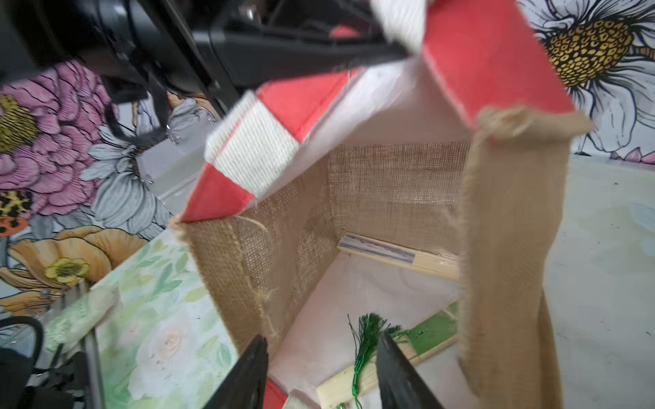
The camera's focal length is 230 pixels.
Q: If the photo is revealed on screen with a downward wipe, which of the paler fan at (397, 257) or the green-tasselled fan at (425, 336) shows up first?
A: the paler fan
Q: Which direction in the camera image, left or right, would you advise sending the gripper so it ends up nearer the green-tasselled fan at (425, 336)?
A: right
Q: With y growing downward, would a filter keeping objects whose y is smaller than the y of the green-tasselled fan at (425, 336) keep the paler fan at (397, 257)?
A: yes
